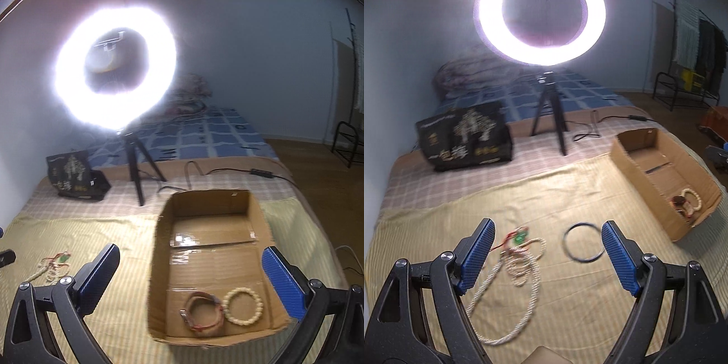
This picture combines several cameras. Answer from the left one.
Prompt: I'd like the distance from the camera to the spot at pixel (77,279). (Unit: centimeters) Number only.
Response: 6.6

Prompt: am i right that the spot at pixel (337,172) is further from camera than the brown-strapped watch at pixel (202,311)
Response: Yep

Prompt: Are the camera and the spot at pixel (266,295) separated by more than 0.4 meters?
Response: Nope

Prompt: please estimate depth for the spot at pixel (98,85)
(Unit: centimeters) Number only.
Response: 31.6

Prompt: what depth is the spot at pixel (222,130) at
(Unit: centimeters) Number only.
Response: 91.0

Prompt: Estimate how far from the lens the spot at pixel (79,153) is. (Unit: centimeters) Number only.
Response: 41.4

